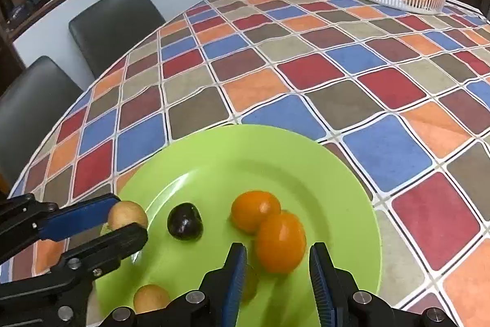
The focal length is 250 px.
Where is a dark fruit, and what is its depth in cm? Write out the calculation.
Location: (184, 220)
Edge pixels: (181, 203), (187, 240)
Apparent size = sqrt((187 - 181)^2 + (240 - 203)^2) = 37 px
Physical size: about 2.7 cm
Depth = focal length * physical size / apparent size = 250 * 2.7 / 37 = 18.2 cm
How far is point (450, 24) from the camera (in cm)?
39.1
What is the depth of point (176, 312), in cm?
6.8
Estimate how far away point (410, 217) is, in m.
0.18
